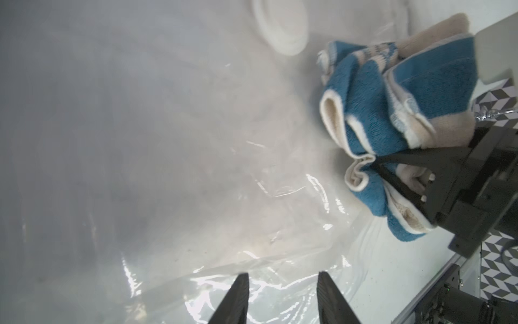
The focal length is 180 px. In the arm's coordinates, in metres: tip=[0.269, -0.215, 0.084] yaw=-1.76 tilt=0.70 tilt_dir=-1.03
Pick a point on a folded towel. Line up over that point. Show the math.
Folded towel: at (373, 98)
Where the gripper would land: (226, 231)
Error right in the picture ≈ 0.105 m
Error up in the picture ≈ 0.104 m
Picture right, in the arm's axes = (cos(yaw), sin(yaw)) = (cos(-1.76), sin(-1.76)) = (-0.188, -0.982)
Picture up, in the arm's axes = (-sin(yaw), cos(yaw)) = (0.982, -0.188)
Move = error right × picture right + error up × picture up = 0.105 × (-0.188, -0.982) + 0.104 × (0.982, -0.188) = (0.082, -0.123) m
Target = tip + move = (0.269, -0.215) + (0.082, -0.123) = (0.351, -0.338) m
Distance to move = √(0.082² + (-0.123)²) = 0.148 m
Lined up already (within 0.02 m)? 0.148 ≥ 0.02, so no
